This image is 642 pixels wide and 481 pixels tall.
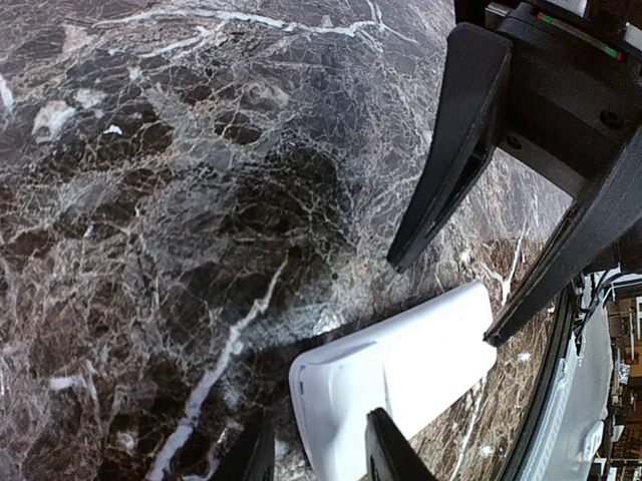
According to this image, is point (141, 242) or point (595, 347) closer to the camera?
point (141, 242)

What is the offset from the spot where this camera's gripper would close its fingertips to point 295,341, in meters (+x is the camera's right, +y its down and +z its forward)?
(-0.009, -0.017, 0.033)

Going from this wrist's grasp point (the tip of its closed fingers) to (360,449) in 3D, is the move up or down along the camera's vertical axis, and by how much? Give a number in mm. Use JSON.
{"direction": "down", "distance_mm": 22}

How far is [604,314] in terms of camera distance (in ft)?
1.850

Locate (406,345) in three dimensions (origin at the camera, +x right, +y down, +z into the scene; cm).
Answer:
(3.8, 4.2, 13.2)

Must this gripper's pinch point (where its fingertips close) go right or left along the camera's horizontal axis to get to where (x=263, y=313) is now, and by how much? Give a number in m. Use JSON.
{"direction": "left", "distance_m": 0.020}

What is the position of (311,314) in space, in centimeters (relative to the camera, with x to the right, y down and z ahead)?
(0.0, 2.8, 13.1)

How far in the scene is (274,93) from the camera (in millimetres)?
141

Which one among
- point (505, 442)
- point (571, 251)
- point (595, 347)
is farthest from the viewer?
point (595, 347)

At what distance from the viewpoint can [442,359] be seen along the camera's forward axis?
0.481ft

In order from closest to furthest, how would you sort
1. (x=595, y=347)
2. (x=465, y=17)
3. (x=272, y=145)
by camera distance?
(x=465, y=17) → (x=272, y=145) → (x=595, y=347)

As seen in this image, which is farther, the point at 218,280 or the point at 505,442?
the point at 505,442

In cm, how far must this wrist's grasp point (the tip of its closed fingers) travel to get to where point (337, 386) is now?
1.5

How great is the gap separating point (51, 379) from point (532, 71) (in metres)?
0.171

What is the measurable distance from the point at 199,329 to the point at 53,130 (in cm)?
8.2

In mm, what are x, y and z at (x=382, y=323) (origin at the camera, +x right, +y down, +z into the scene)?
(29, 34, 140)

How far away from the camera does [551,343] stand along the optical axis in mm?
299

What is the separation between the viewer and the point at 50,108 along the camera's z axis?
0.279ft

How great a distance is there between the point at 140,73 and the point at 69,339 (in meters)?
0.094

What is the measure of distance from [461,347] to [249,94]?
0.511ft

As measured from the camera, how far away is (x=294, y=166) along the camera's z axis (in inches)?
5.50

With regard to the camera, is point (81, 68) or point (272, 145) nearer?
point (81, 68)

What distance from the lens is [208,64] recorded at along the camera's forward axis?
0.123 meters

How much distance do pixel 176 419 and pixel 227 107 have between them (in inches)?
4.49

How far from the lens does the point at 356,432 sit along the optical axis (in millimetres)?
108

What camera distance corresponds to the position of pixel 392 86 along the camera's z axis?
19.6cm

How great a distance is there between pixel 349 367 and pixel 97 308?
3.21 inches
